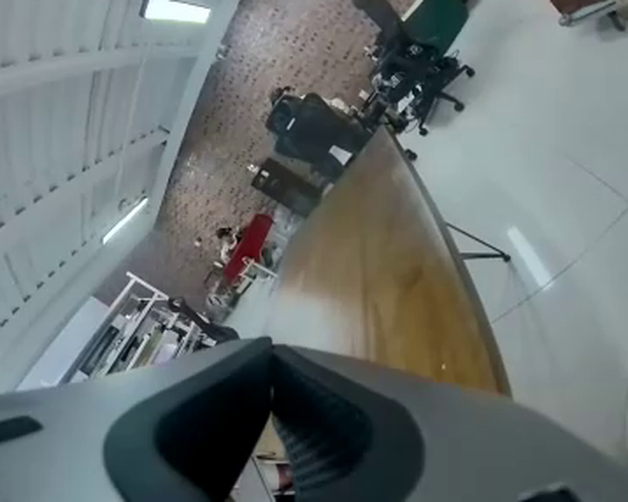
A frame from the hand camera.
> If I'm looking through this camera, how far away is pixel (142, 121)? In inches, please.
That's 104 in.
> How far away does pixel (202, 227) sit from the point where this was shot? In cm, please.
446 cm or so.
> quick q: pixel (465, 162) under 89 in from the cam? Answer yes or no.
Yes.
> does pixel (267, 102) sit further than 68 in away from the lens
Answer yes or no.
Yes.
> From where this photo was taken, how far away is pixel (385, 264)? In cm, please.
Estimated at 39 cm.
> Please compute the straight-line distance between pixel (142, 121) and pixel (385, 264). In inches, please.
Close to 141 in.
